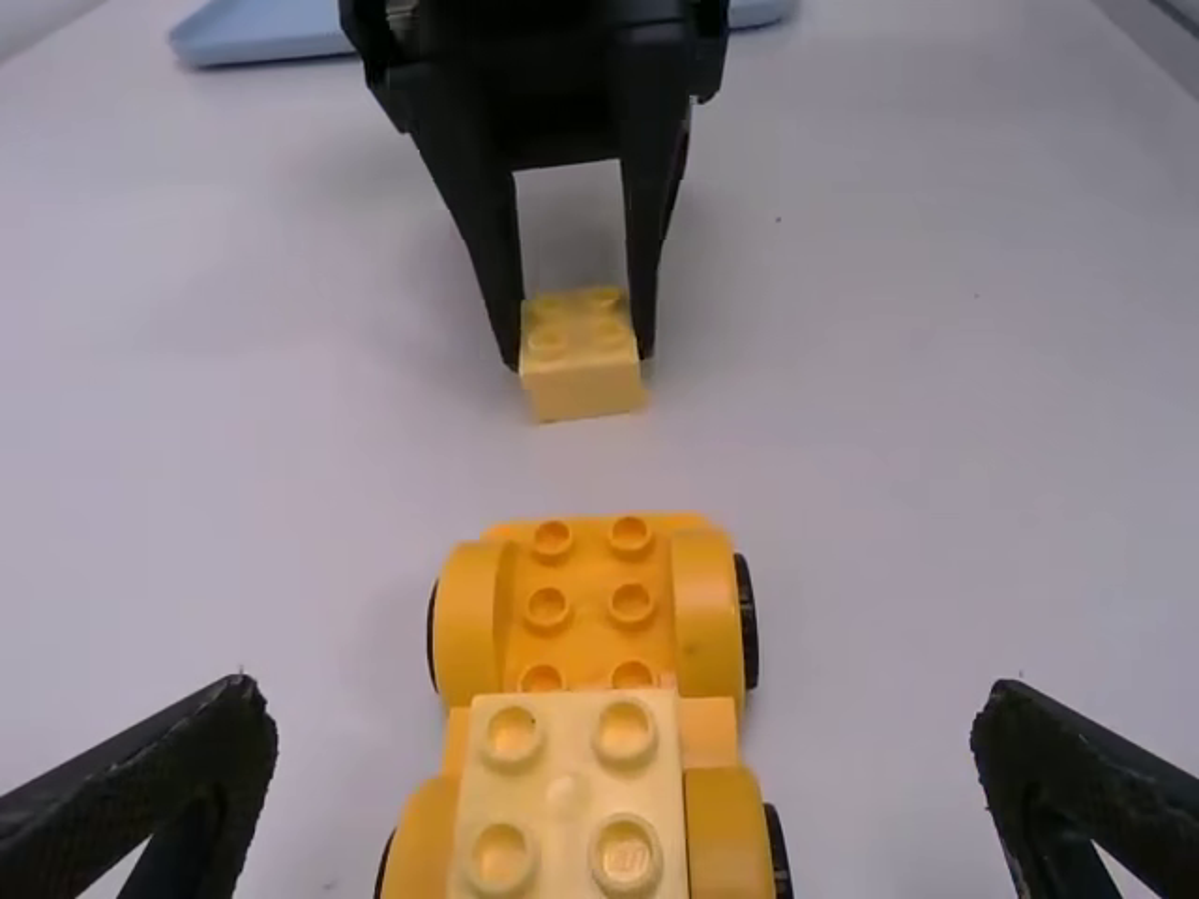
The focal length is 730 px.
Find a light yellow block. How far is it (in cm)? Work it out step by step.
Location: (572, 776)
Edges: (459, 794), (682, 794)
Size in pixels = 682 − 459 = 223 px
Actual size ≈ 3.1 cm
Distance = focal length × actual size ÷ size in pixels = 730 × 3.1 ÷ 223 = 10.1 cm
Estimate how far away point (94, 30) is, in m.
0.512
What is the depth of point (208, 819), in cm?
8.3
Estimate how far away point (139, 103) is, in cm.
40.9
